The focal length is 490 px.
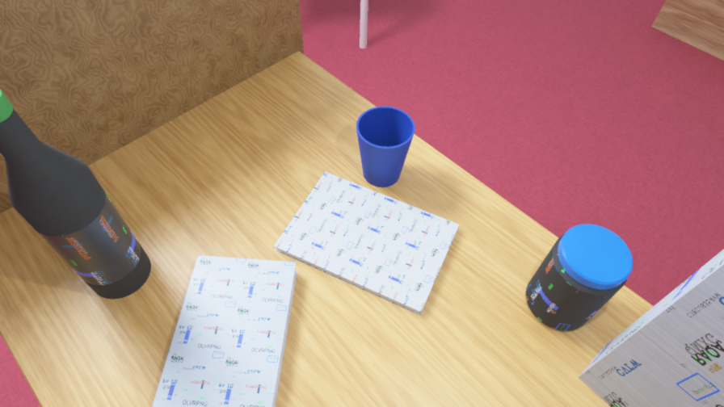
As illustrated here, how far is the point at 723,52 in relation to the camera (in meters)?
1.932

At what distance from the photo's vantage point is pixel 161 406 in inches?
20.54

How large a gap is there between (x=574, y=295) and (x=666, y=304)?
0.107m

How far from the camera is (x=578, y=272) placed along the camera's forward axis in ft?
1.675

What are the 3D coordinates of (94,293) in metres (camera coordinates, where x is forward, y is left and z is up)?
(0.620, 0.341, -0.115)

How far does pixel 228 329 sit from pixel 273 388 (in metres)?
0.090

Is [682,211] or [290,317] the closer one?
[290,317]

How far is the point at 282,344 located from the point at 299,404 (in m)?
0.070

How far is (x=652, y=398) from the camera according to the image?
1.606ft

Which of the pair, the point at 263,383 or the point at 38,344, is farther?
the point at 38,344

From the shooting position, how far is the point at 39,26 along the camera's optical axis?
0.579 meters

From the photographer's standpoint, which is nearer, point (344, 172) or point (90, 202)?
point (90, 202)

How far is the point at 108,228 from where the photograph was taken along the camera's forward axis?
532 millimetres

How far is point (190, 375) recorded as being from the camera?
54.2 cm

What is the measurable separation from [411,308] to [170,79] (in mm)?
505

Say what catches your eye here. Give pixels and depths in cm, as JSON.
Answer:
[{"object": "cup", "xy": [385, 134], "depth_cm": 72.4}, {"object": "jar", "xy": [578, 277], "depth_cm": 51.2}, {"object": "book", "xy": [369, 241], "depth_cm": 66.3}]

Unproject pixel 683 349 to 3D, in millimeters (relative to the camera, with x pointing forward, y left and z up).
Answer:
(423, -279, -127)

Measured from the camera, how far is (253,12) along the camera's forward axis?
2.591ft
